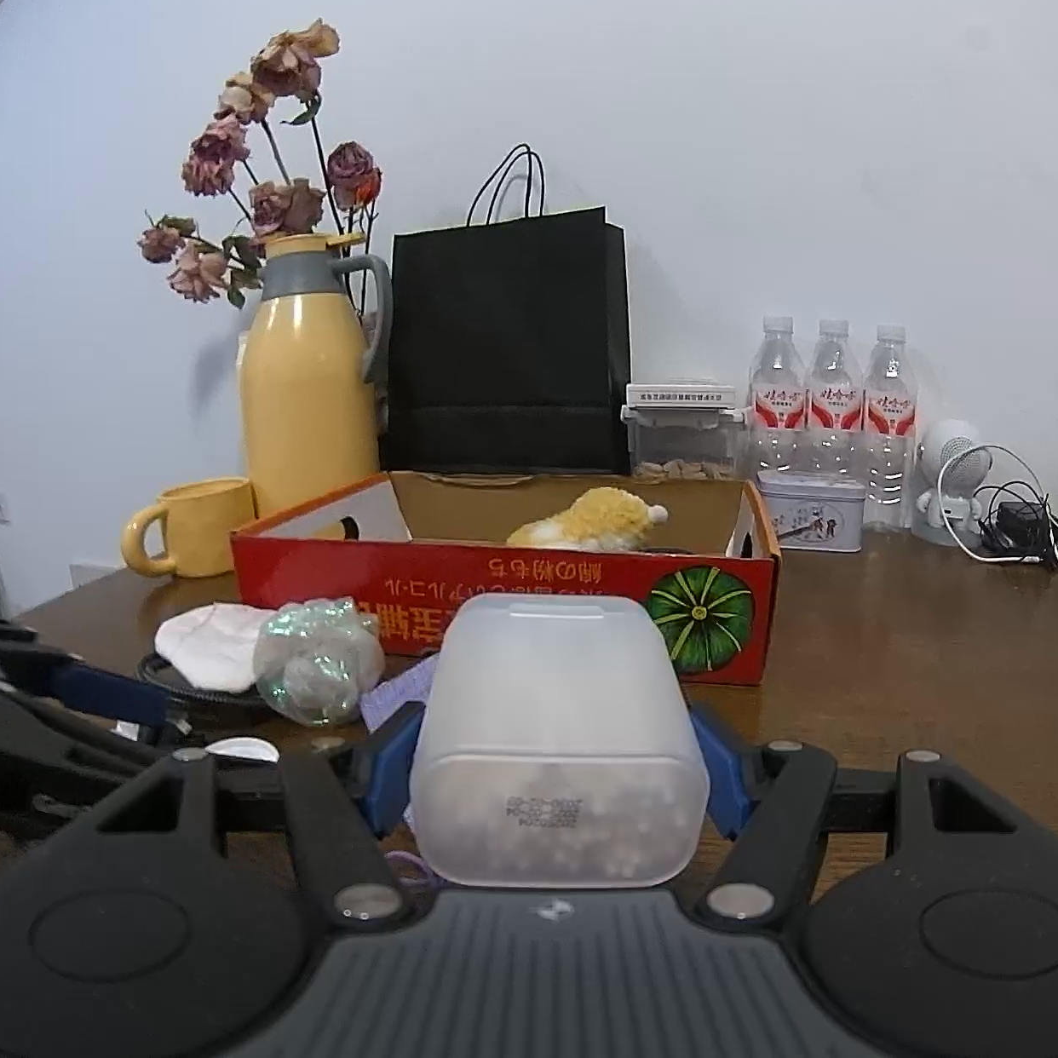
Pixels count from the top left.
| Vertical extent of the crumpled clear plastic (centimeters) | 5 |
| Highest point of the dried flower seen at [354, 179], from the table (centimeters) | 41 |
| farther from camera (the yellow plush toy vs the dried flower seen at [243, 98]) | dried flower |
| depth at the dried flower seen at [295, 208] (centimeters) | 54 |
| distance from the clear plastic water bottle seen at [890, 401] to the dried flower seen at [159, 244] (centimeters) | 89 |
